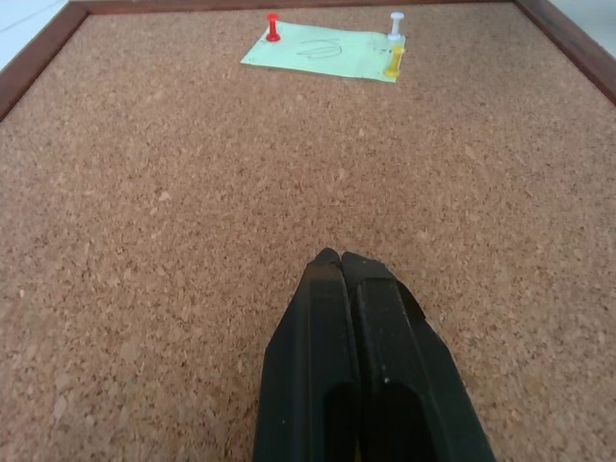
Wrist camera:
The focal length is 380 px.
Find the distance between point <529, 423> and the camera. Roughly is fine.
Approximately 3 inches
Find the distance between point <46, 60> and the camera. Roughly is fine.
Approximately 7 inches
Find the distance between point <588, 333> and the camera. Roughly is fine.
Approximately 4 inches
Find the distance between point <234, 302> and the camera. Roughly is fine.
Approximately 4 inches
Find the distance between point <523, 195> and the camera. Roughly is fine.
Approximately 5 inches
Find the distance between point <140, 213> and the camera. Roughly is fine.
Approximately 5 inches
